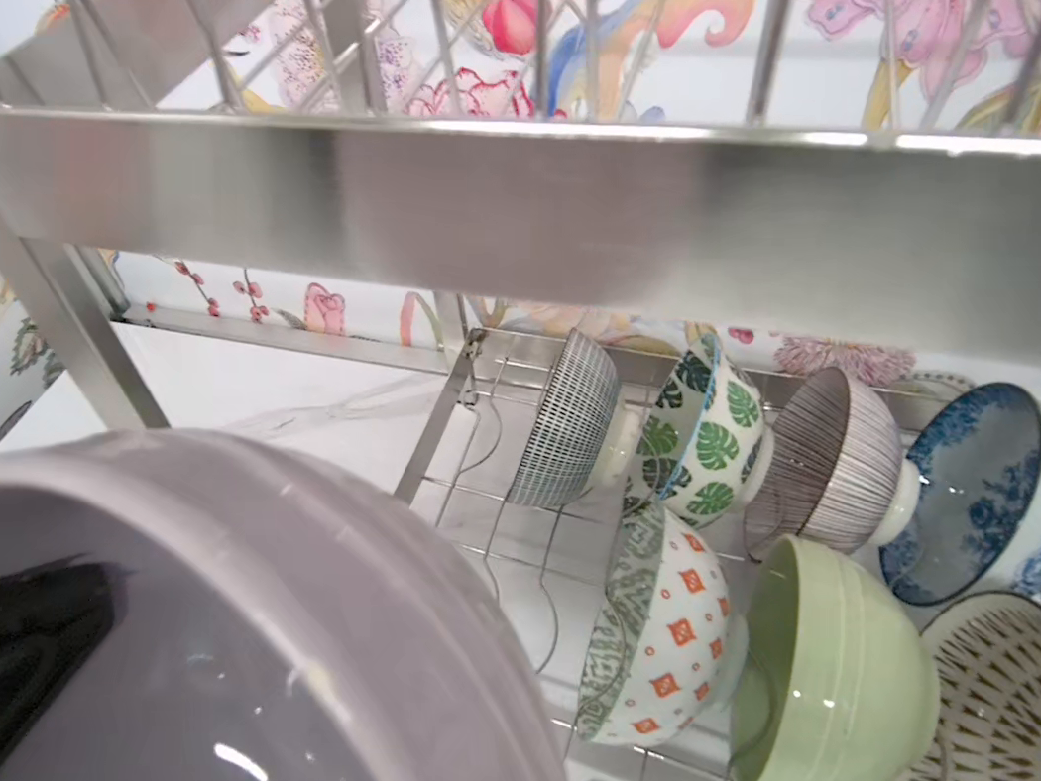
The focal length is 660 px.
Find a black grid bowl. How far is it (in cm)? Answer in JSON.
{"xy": [567, 423], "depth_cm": 37.7}
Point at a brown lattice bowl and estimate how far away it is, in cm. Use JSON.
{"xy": [1019, 742], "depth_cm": 28.5}
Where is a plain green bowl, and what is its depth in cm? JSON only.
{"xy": [845, 679], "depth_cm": 25.6}
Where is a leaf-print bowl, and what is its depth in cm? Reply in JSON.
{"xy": [700, 438], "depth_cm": 34.5}
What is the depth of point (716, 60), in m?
0.401
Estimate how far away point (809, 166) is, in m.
0.085
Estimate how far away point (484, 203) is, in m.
0.107
